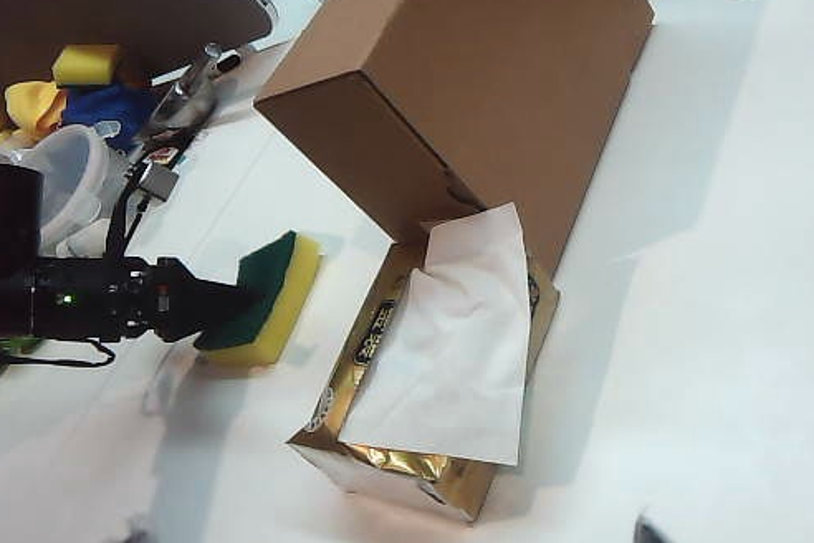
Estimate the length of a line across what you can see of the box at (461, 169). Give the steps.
Physical size: about 19.4 cm
Opposite edges: (256, 101), (578, 209)
Size in pixels = sqrt((578 - 256)^2 + (209 - 101)^2) = 340 px
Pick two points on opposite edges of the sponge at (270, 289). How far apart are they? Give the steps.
Physical size: about 11.1 cm
Opposite edges: (228, 365), (301, 235)
Size in pixels = sqrt((301 - 228)^2 + (365 - 235)^2) = 149 px
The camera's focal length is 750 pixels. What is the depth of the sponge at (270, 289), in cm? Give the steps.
Depth = focal length * physical size / size in pixels = 750 * 11.1 / 149 = 55.9 cm
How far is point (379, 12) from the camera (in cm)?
36.4
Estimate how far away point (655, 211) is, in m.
0.427
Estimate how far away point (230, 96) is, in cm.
98.0
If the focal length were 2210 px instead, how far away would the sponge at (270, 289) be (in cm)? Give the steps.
Depth = focal length * physical size / size in pixels = 2210 * 11.1 / 149 = 164.6 cm
